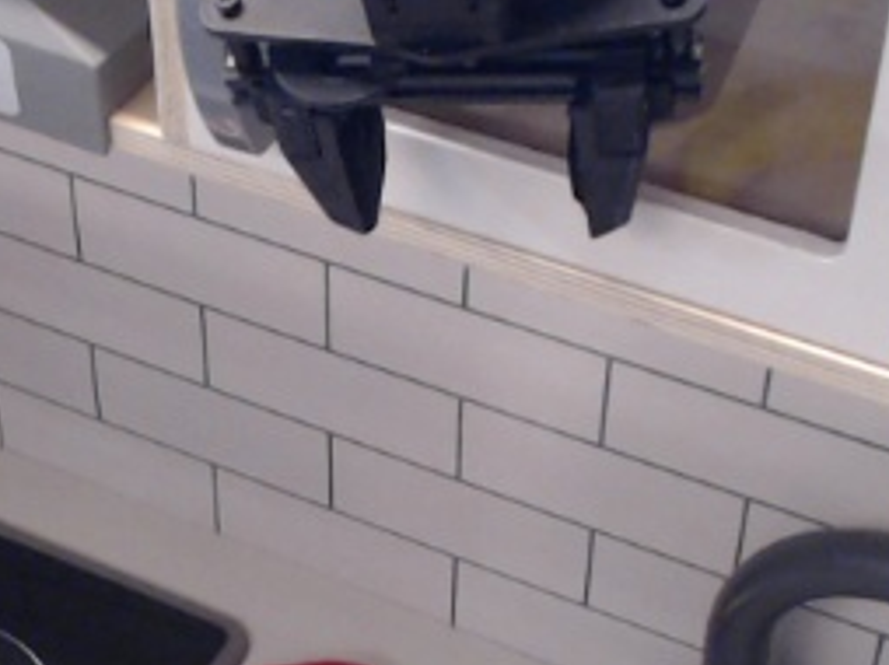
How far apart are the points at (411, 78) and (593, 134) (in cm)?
4.1
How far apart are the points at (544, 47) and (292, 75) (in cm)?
5.7
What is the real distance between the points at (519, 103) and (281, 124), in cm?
5.1
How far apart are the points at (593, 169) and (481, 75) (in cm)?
3.2
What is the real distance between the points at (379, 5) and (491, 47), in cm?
2.5
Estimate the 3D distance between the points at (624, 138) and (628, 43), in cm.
1.9
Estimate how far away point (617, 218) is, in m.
0.472
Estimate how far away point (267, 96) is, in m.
0.452
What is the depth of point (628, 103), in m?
0.434
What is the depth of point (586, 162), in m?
0.453
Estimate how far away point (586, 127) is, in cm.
44.2
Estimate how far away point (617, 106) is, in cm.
43.5
